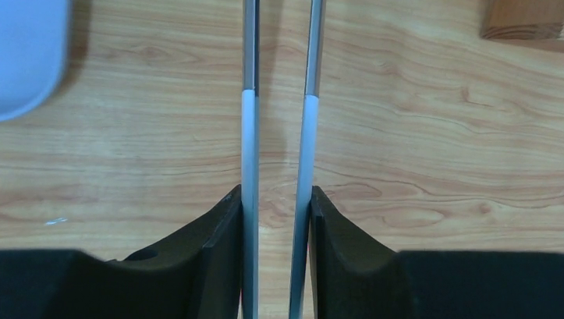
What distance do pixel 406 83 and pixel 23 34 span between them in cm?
18.7

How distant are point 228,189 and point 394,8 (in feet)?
0.429

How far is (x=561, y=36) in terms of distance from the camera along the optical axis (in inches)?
5.55

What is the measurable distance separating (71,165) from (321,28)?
0.142 meters

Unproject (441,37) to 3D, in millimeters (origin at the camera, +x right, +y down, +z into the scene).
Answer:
(89, -68, 181)

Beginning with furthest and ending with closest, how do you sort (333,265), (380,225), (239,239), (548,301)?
(380,225) > (239,239) > (333,265) > (548,301)

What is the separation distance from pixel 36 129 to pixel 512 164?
0.276 meters

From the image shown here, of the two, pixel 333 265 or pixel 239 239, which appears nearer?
pixel 333 265

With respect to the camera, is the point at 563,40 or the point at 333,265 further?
the point at 563,40

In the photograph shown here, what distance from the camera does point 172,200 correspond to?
0.184m

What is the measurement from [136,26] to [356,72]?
0.111 meters

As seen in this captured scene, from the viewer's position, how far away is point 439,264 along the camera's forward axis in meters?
0.033

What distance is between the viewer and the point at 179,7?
154 millimetres

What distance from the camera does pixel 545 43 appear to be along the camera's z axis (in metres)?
0.160

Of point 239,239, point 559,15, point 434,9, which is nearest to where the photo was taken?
point 239,239

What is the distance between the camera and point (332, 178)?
19.7 cm

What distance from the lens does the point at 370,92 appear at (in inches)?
7.23

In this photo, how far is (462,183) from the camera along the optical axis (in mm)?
215

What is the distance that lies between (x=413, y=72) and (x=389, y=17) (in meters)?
0.034

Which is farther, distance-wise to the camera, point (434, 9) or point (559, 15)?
point (434, 9)

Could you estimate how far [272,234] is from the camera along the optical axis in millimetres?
201

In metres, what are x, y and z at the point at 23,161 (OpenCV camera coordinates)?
(-0.124, 0.001, 0.164)

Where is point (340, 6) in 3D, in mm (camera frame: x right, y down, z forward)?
(30, -77, 166)
